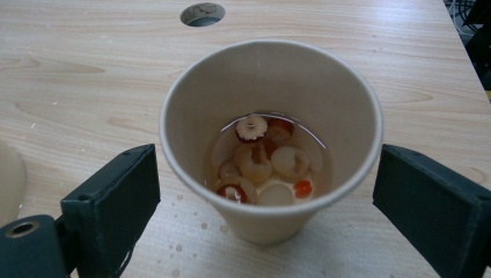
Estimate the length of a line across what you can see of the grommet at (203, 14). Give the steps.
Physical span ≈ 5.0 cm
Edge pixels: (181, 14), (225, 14)
Span in pixels = 225 - 181 = 44 px
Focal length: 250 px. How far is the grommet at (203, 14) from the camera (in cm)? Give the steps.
Distance from the camera = focal length × physical span / span in pixels = 250 × 5.0 / 44 = 28.4 cm
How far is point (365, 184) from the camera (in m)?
0.154
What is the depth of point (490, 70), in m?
0.939
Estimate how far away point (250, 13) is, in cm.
27.3
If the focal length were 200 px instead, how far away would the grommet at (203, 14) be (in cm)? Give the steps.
Distance from the camera = focal length × physical span / span in pixels = 200 × 5.0 / 44 = 22.7 cm
